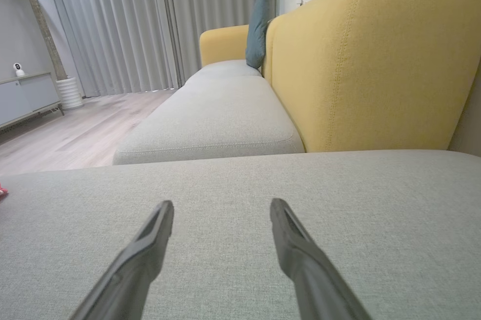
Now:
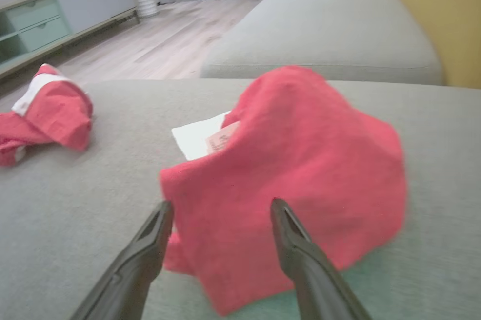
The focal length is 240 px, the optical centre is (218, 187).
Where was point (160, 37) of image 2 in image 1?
[85, 126]
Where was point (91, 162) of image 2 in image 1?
out of view
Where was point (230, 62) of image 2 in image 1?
[138, 148]
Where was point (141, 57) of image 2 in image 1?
[64, 145]
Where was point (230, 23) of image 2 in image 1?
[151, 111]
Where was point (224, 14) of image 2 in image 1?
[146, 105]
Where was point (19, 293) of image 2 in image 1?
out of view
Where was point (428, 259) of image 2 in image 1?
[260, 289]
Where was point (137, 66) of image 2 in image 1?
[60, 154]
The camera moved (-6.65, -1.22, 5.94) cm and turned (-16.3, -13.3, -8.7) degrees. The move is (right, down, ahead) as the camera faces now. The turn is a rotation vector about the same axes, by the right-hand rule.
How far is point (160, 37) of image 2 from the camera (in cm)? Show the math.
In image 1: (85, 126)
Lens distortion: small
With the camera's turn undone = (85, 126) rotated by (16.3, 13.3, 8.7) degrees = (155, 39)
Disparity in x = 155 − 160 = -5 px, too small to triangulate
Depth by eye ≈ 215.8 cm
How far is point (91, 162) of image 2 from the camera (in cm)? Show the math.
In image 1: out of view, so can't triangulate
Depth by eye ≈ 30.1 cm
